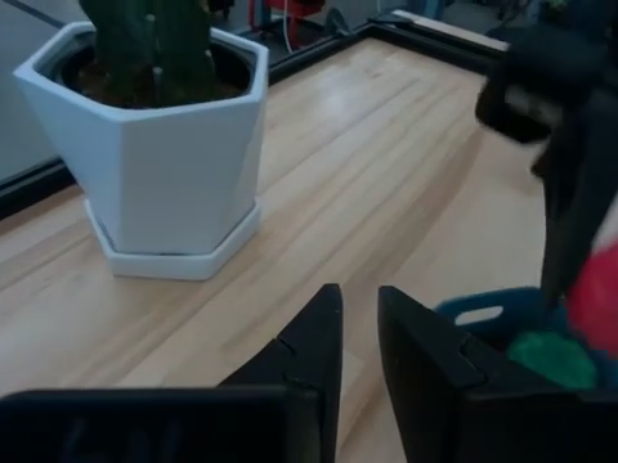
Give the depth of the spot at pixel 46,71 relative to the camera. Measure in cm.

Around 23.4 centimetres.

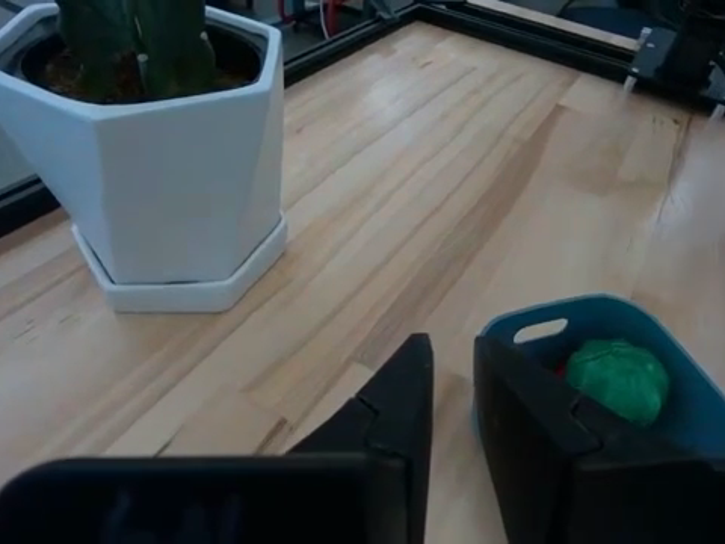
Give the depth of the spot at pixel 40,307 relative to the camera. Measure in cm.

Around 30.9 centimetres.

